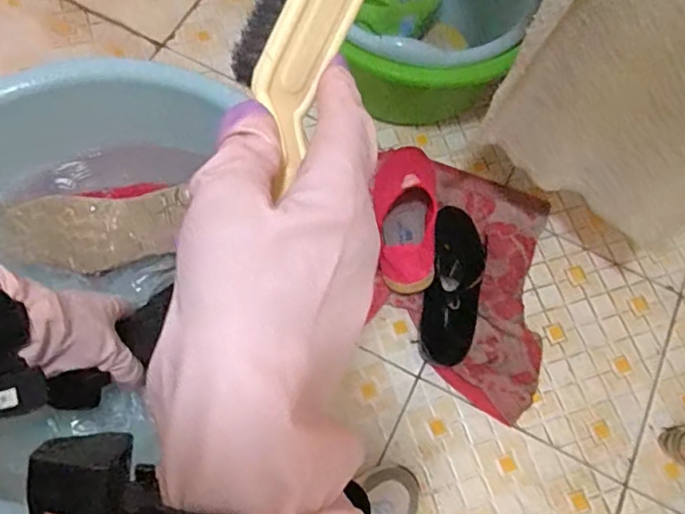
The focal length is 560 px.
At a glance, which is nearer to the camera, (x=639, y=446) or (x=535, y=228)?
(x=639, y=446)

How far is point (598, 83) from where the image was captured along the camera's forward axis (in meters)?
0.535

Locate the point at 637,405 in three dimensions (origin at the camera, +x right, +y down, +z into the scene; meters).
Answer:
(0.386, 0.194, 0.736)

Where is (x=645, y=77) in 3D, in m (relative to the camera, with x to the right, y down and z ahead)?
(0.271, -0.161, 0.507)

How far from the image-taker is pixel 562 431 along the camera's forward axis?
0.721m

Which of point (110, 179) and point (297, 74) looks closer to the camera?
point (297, 74)

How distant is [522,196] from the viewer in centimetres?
83.9

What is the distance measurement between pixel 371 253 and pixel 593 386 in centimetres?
65.1

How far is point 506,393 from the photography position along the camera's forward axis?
724 mm

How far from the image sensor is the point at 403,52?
699 mm

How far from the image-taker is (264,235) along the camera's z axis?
17.7 centimetres

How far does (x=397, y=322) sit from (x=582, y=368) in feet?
0.836

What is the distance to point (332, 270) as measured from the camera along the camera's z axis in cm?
19.1

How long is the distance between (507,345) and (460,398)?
95mm

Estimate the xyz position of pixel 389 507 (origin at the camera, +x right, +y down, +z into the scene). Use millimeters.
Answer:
(52, 278, 624)

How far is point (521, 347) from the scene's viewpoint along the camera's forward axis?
0.745 meters

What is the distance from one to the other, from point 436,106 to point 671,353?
480 mm

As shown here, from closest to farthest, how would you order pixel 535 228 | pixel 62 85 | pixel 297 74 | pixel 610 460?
1. pixel 297 74
2. pixel 62 85
3. pixel 610 460
4. pixel 535 228

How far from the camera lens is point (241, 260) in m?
0.175

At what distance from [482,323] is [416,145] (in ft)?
0.970

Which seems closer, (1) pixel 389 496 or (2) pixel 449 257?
(1) pixel 389 496

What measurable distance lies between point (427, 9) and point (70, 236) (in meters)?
0.558

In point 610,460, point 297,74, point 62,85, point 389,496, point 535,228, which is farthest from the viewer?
point 535,228
